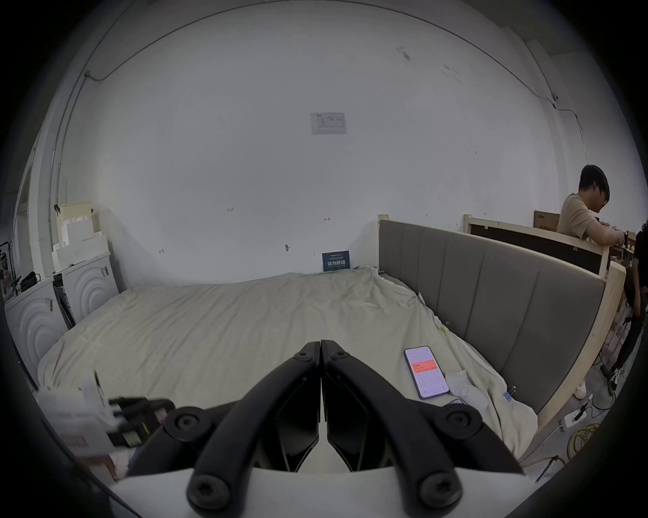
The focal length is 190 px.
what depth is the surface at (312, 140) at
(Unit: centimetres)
Estimated at 105.3 centimetres.
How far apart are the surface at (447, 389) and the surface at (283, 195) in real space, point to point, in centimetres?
Straight line: 119.1 centimetres.
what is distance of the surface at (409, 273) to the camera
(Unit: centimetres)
I'd estimate 77.4 centimetres.
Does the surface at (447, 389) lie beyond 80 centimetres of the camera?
no
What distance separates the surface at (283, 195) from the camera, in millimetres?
It's 1122 millimetres away.
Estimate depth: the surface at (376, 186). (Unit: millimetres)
1173 millimetres from the camera.
